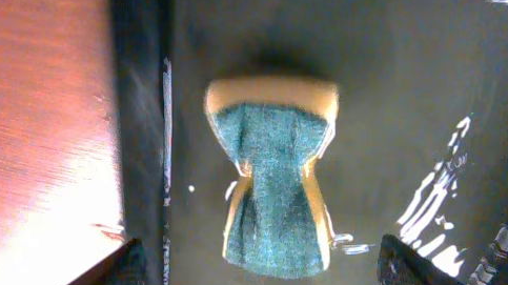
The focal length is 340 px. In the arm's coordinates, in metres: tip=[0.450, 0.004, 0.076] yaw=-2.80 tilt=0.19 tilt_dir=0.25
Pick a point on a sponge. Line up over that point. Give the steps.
Sponge: pixel (271, 113)
Going straight down, the gripper lands at: (290, 154)
Gap right in the image: about -0.009 m
Gap up in the image: about 0.019 m
Image right, in the arm's axes = (cos(yaw), sin(yaw)) = (cos(-2.80), sin(-2.80)) = (-0.942, -0.335)
Image up, in the arm's axes = (-sin(yaw), cos(yaw)) = (0.335, -0.942)
Move = gap right * image right + gap up * image up = -0.009 * (-0.942, -0.335) + 0.019 * (0.335, -0.942) = (0.015, -0.015) m
New position = tip + move = (0.450, 0.004) + (0.015, -0.015) = (0.465, -0.011) m
Distance to move = sqrt(0.015^2 + (-0.015)^2) = 0.021 m
Lined up before moving (within 0.02 m)? 0.021 >= 0.02, so no
